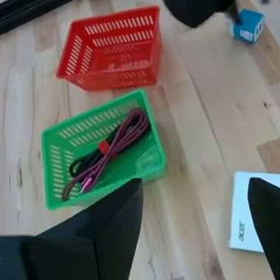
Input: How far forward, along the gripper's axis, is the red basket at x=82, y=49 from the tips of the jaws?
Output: For the fingertips to be even with the red basket at x=82, y=49, the arm must advance 362 mm.
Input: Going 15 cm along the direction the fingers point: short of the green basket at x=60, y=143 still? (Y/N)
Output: Y.
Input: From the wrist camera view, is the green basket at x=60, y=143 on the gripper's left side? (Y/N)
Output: Y.
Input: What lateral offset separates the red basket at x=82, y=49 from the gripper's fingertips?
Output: Measured sideways from the fingers, the position of the red basket at x=82, y=49 is 168 mm to the left.
